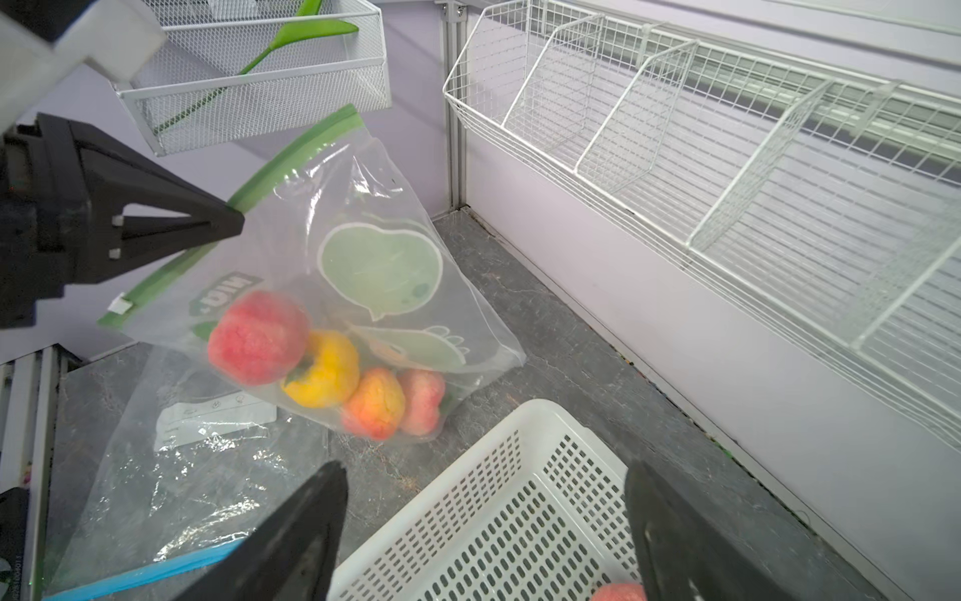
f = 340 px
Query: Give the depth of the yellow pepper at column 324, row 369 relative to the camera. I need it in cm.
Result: 29.8 centimetres
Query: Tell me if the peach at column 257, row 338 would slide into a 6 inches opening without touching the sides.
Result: yes
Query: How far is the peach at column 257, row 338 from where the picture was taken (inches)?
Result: 10.0 inches
